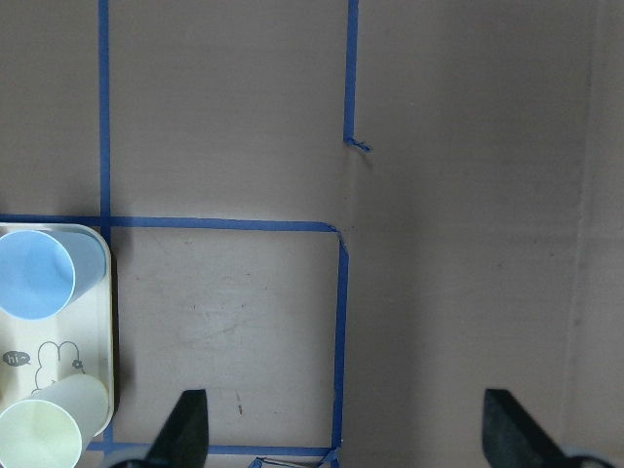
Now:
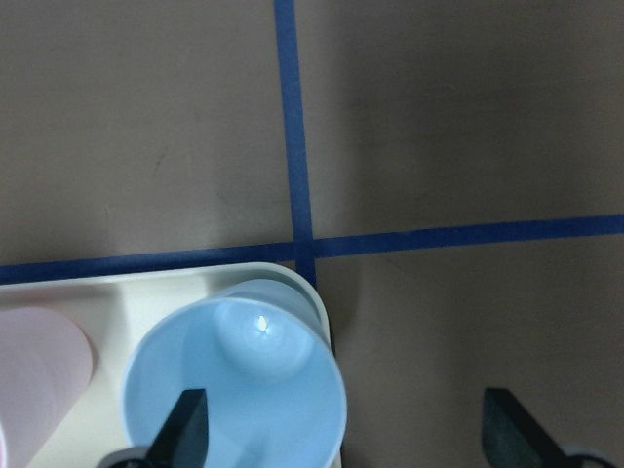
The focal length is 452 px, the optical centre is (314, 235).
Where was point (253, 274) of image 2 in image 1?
[75, 230]
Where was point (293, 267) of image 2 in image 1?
[99, 229]
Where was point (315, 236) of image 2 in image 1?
[112, 214]
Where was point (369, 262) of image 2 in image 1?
[138, 231]
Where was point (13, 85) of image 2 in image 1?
out of view
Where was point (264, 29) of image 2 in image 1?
[93, 109]
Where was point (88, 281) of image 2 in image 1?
out of view
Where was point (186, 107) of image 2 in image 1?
[51, 142]
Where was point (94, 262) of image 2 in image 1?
out of view
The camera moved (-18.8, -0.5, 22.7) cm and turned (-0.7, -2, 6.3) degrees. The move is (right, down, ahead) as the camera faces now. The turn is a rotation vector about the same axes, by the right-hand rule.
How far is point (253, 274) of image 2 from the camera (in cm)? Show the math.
Same point in image 1: (75, 230)
Lens distortion: small
Without the rotation = (75, 230) rotated by (0.7, 2, -6.3) degrees = (95, 250)
Disparity in x = 95 - 253 = -158 px
Pixels from centre = 95 - 314 = -219 px
Depth = (focal length * move right - pixels from centre * move ahead) / disparity = (452 * (-18.8) - (-219) * 22.7) / (-158) = (-8497.6 - (-4971.3)) / (-158) = -3526.3 / (-158) = 22.3 cm
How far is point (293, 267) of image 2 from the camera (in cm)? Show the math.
Same point in image 1: (99, 229)
Lens distortion: small
Without the rotation = (99, 229) rotated by (0.7, 2, -6.3) degrees = (118, 246)
Disparity in x = 118 - 293 = -175 px
Pixels from centre = 118 - 314 = -196 px
Depth = (focal length * move right - pixels from centre * move ahead) / disparity = (452 * (-18.8) - (-196) * 22.7) / (-175) = (-8497.6 - (-4449.2)) / (-175) = -4048.4 / (-175) = 23.1 cm
